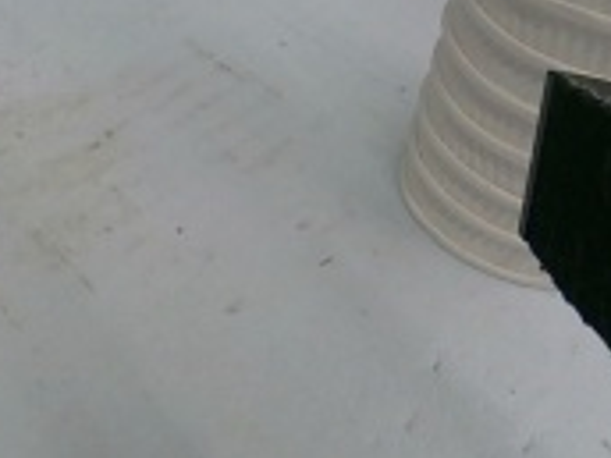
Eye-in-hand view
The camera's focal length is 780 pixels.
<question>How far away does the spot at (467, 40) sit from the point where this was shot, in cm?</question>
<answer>roughly 20.6 cm</answer>
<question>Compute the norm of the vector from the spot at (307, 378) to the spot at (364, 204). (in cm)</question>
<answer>roughly 6.6 cm</answer>
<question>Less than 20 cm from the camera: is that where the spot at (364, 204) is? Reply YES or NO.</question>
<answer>NO</answer>
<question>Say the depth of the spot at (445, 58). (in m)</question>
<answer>roughly 0.219 m</answer>
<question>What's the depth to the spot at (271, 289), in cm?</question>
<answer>roughly 22.3 cm</answer>
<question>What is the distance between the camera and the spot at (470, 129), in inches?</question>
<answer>roughly 8.4 in</answer>
